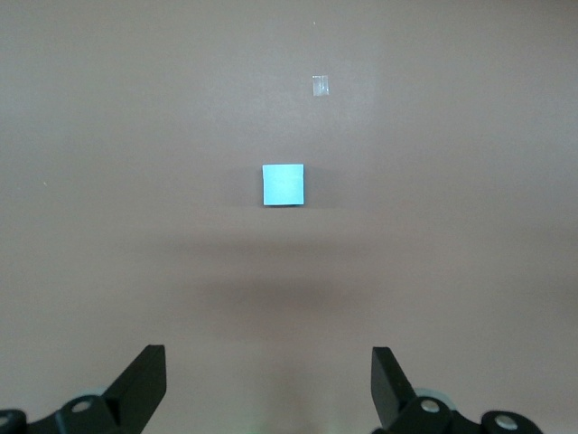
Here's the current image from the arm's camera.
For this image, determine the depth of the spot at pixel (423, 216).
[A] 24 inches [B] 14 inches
A

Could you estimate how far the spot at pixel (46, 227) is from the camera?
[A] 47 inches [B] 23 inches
B

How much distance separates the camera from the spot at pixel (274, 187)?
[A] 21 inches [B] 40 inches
A

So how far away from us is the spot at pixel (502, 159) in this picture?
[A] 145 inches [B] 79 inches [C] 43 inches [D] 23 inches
D

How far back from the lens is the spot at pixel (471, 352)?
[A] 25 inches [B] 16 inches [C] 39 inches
A

